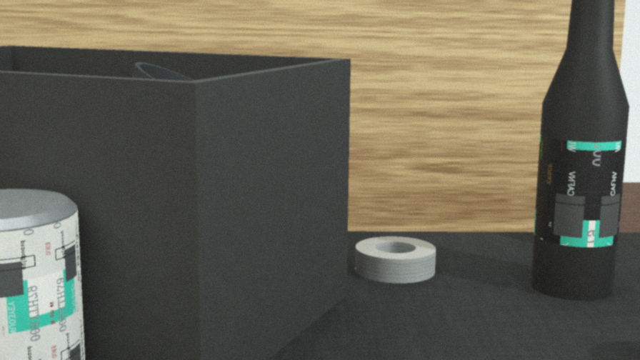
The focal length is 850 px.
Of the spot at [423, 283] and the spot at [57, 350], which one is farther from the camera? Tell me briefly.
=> the spot at [423, 283]
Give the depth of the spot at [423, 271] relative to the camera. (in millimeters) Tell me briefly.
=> Roughly 651 mm from the viewpoint.
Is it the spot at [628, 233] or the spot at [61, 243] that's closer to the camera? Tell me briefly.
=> The spot at [61, 243], by the look of it.
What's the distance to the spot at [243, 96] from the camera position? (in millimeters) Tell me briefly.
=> 449 mm.
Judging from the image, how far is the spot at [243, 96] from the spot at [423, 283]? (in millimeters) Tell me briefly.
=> About 260 mm.
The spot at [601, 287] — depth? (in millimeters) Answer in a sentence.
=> Its depth is about 613 mm.
